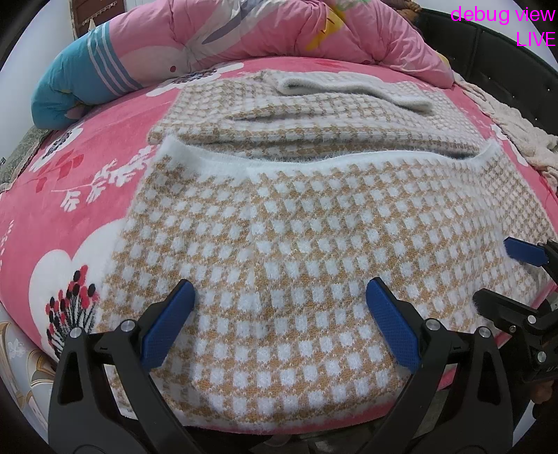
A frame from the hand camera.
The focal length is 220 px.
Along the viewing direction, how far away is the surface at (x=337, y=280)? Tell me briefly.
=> 4.2 inches.
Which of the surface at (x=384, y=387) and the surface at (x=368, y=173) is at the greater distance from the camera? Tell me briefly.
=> The surface at (x=368, y=173), I'd say.
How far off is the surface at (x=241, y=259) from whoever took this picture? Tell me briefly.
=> Approximately 4.5 inches.
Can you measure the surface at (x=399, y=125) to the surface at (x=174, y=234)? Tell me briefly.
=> Somewhere around 8.1 inches.
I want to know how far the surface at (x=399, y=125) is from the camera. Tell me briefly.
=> 6.4 inches.
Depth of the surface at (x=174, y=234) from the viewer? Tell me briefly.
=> 4.8 inches from the camera.
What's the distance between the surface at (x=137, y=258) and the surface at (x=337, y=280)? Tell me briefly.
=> About 4.5 inches apart.
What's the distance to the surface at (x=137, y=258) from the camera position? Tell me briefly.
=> Maybe 4.1 inches.
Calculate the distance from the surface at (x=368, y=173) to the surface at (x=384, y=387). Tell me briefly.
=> Just about 5.1 inches.
